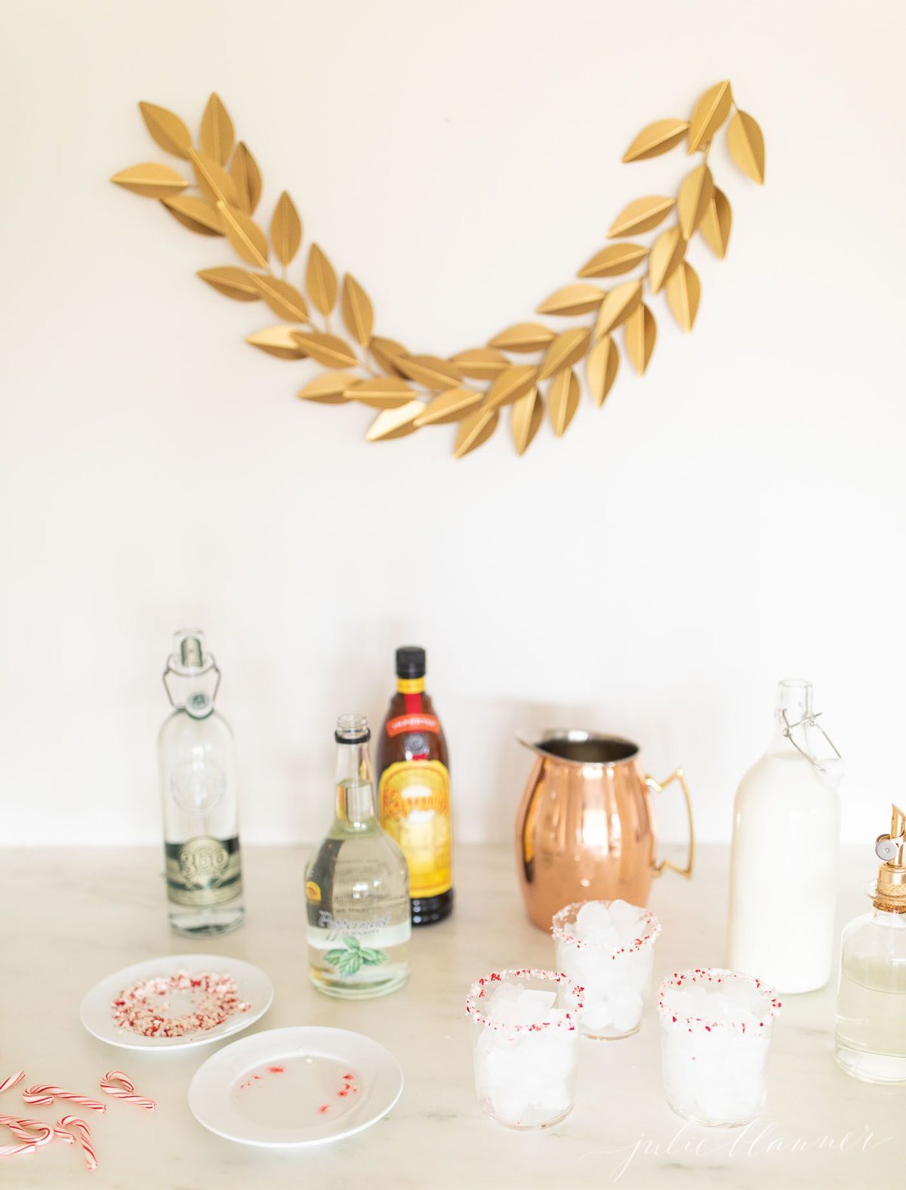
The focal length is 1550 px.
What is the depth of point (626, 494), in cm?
171.7
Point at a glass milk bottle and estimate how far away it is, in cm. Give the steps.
Pixel: (787, 855)
Opposite edges: (780, 991), (796, 679)
Size in the image = √((796 - 780)² + (991 - 679)²) = 312 px
Actual size ≈ 28.8 cm
Depth = focal length × actual size / size in the image = 1550 × 28.8 / 312 = 143.1 cm
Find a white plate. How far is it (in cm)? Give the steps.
Pixel: (294, 1086)
Opposite edges: (189, 1099), (402, 1074)
Size in the image = √((402 - 189)² + (1099 - 1074)²) = 214 px
Actual size ≈ 18.0 cm
Depth = focal length × actual size / size in the image = 1550 × 18.0 / 214 = 130.4 cm
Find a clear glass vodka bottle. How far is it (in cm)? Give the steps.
Pixel: (199, 796)
Opposite edges: (189, 630), (206, 934)
Size in the image = √((206 - 189)² + (934 - 630)²) = 304 px
Actual size ≈ 31.3 cm
Depth = focal length × actual size / size in the image = 1550 × 31.3 / 304 = 159.6 cm
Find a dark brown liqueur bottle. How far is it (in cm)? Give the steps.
Pixel: (418, 788)
Opposite edges: (404, 648), (430, 923)
Size in the image = √((430 - 404)² + (923 - 648)²) = 276 px
Actual size ≈ 28.3 cm
Depth = focal length × actual size / size in the image = 1550 × 28.3 / 276 = 158.9 cm
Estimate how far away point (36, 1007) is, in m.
1.448
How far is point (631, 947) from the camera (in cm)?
138.8
